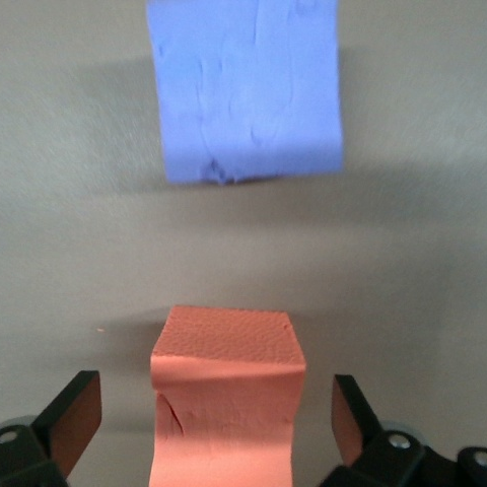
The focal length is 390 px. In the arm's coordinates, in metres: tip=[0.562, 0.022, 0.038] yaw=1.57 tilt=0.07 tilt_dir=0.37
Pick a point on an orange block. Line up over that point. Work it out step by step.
Orange block: at (228, 406)
Where the gripper would land: (216, 396)
Error right in the picture ≈ 0.006 m
Error up in the picture ≈ 0.004 m
Picture right, in the arm's axes = (cos(yaw), sin(yaw)) = (cos(1.57), sin(1.57)) = (0.001, 1.000)
Picture up, in the arm's axes = (-sin(yaw), cos(yaw)) = (-1.000, 0.001)
Move = error right · picture right + error up · picture up = 0.006 · (0.001, 1.000) + 0.004 · (-1.000, 0.001) = (-0.004, 0.006) m
Goal = tip + move = (0.562, 0.022) + (-0.004, 0.006) = (0.558, 0.028) m
Distance to move = √((-0.004)² + 0.006²) = 0.007 m
Already lined up (within 0.02 m)? 0.007 < 0.02, so yes
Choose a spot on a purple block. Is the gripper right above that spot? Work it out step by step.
Purple block: at (244, 86)
Where the gripper would land: (216, 396)
Error right in the picture ≈ 0.014 m
Error up in the picture ≈ 0.118 m
Picture right, in the arm's axes = (cos(yaw), sin(yaw)) = (cos(1.57), sin(1.57)) = (0.001, 1.000)
Picture up, in the arm's axes = (-sin(yaw), cos(yaw)) = (-1.000, 0.001)
Move = error right · picture right + error up · picture up = 0.014 · (0.001, 1.000) + 0.118 · (-1.000, 0.001) = (-0.118, 0.014) m
Goal = tip + move = (0.562, 0.022) + (-0.118, 0.014) = (0.444, 0.036) m
Distance to move = √((-0.118)² + 0.014²) = 0.119 m
Lined up (within 0.02 m)? 0.119 ≥ 0.02, so no
